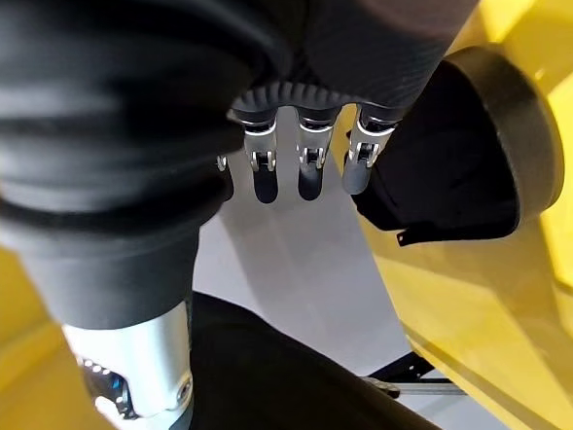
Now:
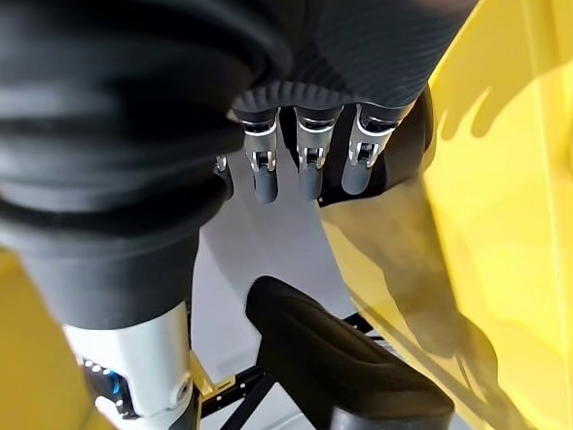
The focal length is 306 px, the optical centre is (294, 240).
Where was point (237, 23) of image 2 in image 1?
on the gripper
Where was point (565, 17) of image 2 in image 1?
out of view
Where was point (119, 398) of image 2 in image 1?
on the gripper
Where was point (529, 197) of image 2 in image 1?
out of view
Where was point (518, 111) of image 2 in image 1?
out of view
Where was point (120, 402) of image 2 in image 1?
on the gripper
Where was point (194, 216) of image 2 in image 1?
on the gripper
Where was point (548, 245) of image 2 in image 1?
out of view
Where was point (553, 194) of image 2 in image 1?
out of view
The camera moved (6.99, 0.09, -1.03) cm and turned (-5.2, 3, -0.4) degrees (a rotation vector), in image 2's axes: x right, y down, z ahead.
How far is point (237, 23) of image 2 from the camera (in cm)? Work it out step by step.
Match in image 1: it moves with the camera, so can't triangulate
Estimated depth ≈ 4.6 cm
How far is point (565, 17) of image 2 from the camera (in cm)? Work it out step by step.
Match in image 1: out of view, so can't triangulate
Estimated depth ≈ 11.5 cm
